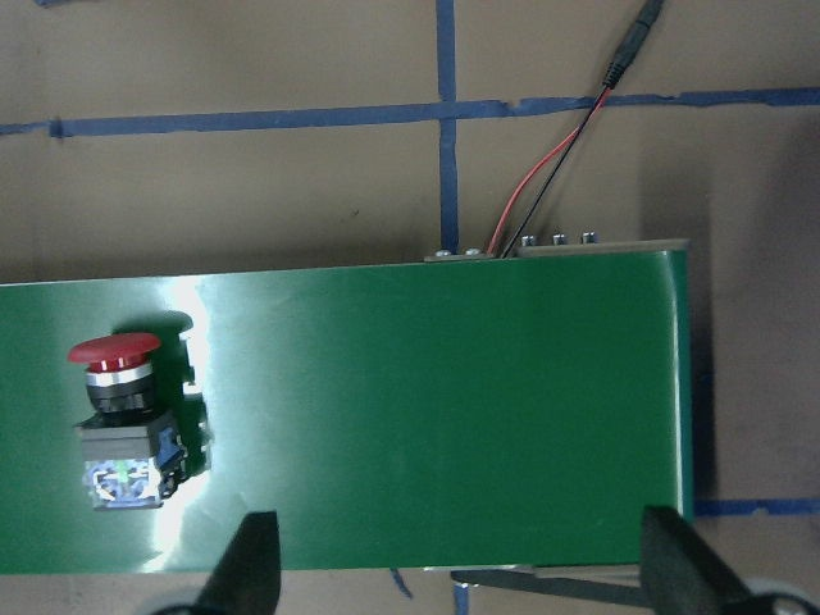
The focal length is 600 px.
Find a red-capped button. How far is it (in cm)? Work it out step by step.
Position in the image: (123, 351)
Edges: (112, 336), (117, 370)
Span in pixels = √((117 - 112)² + (370 - 336)²) = 34 px
Actual span ≈ 1.7 cm
Distance from the camera = focal length × actual span / span in pixels = 600 × 1.7 / 34 = 30.0 cm
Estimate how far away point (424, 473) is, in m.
0.291
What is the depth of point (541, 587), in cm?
30.4
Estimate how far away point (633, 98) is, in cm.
33.8
